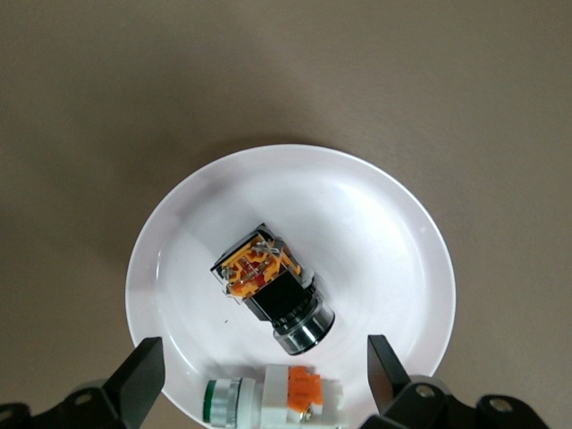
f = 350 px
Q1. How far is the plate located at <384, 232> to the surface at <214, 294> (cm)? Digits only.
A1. 11

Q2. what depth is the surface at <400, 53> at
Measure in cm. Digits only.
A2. 18

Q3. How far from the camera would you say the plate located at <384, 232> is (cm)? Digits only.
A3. 20

